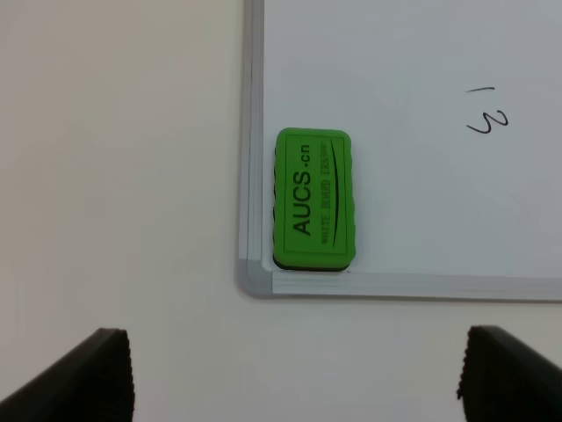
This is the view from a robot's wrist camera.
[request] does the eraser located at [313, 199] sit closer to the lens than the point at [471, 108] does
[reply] Yes
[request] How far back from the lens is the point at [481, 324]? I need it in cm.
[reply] 38.5
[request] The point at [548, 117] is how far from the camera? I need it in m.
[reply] 0.460
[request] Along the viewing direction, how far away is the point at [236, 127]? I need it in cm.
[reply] 42.8
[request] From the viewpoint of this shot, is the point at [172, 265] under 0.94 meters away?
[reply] Yes
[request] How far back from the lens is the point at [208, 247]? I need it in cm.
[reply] 38.8
